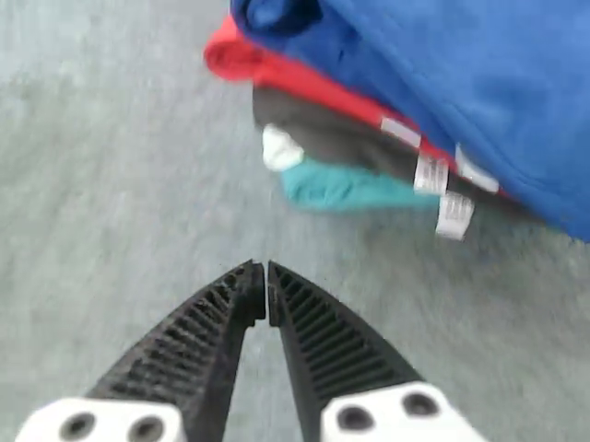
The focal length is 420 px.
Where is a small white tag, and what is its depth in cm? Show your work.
Position in the image: (392, 126)
Opposite edges: (381, 121), (420, 141)
Span in pixels = √((420 - 381)² + (141 - 121)²) = 44 px
Actual span ≈ 1.6 cm
Depth = focal length · actual span / span in pixels = 420 · 1.6 / 44 = 15.3 cm
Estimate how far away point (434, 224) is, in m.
0.208
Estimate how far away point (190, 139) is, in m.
0.213
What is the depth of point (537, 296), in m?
0.203
